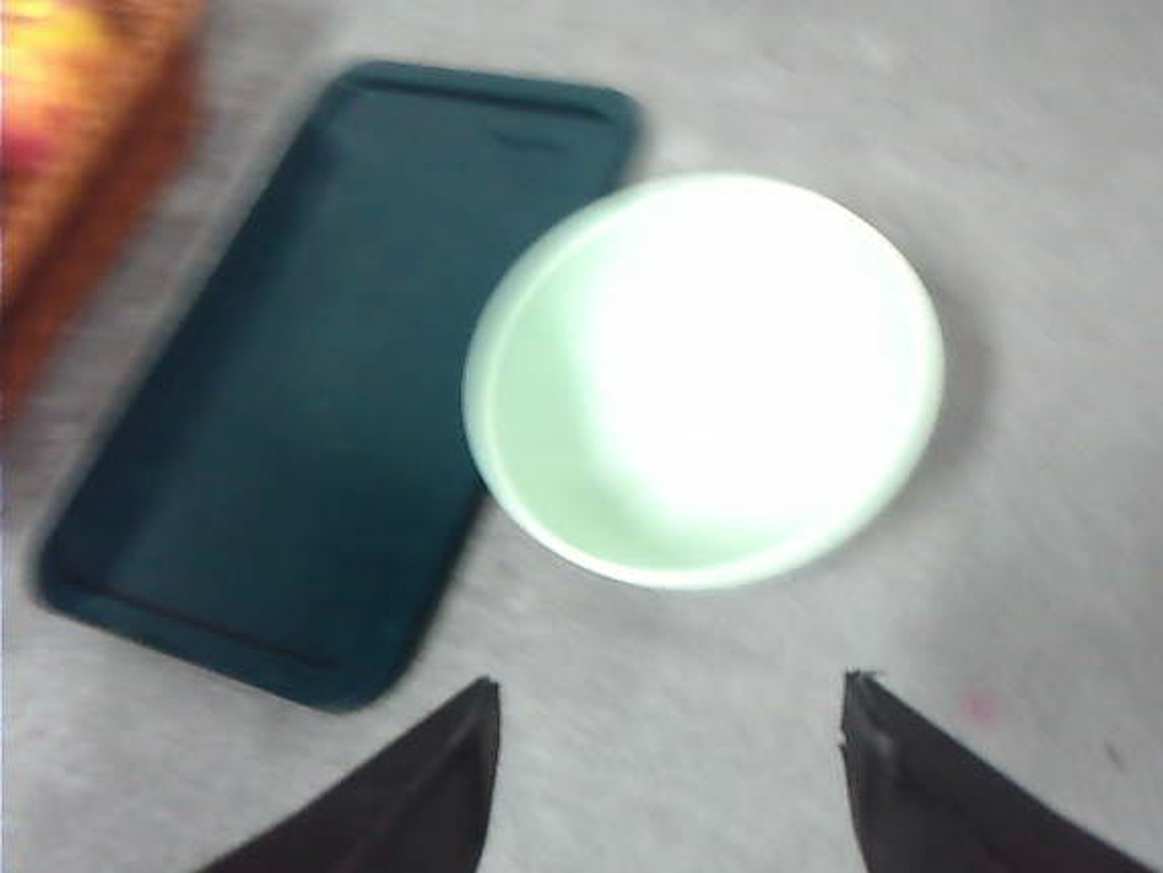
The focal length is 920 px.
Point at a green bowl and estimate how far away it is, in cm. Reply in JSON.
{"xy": [705, 366], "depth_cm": 33.4}
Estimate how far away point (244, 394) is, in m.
0.361
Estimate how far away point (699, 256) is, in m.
0.320
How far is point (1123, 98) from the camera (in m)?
0.343
